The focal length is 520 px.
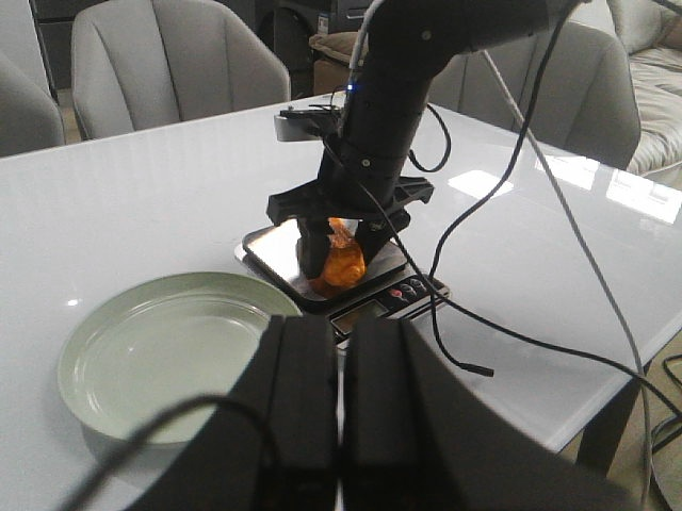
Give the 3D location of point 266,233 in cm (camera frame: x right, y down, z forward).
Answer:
(-8.2, 0.2, 57.1)

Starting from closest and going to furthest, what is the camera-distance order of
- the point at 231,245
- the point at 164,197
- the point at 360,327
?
the point at 360,327
the point at 231,245
the point at 164,197

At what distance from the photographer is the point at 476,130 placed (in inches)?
38.90

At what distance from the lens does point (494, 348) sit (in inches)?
19.32

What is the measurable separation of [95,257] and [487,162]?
0.60 metres

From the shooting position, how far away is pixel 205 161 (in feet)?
2.69

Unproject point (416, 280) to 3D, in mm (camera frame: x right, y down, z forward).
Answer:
(76, 50, 534)

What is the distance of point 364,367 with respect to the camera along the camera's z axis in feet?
0.31

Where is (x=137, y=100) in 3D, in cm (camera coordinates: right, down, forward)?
(-45.4, -29.2, 117.1)

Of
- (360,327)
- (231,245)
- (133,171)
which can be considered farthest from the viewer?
(133,171)

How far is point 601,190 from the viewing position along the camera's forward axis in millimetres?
794

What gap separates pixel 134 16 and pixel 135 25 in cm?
2.0

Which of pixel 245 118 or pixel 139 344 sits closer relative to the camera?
pixel 139 344

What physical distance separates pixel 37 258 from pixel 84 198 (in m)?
0.14

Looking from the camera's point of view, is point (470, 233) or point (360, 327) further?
point (470, 233)

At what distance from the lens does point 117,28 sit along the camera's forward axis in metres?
1.13

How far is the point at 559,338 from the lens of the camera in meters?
0.51

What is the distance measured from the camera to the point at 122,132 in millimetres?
1131

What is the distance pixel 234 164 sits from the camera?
2.664ft

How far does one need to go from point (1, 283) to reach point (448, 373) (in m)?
0.58

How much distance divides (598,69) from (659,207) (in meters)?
0.43

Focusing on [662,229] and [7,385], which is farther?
[662,229]

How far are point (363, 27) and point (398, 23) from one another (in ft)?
0.10
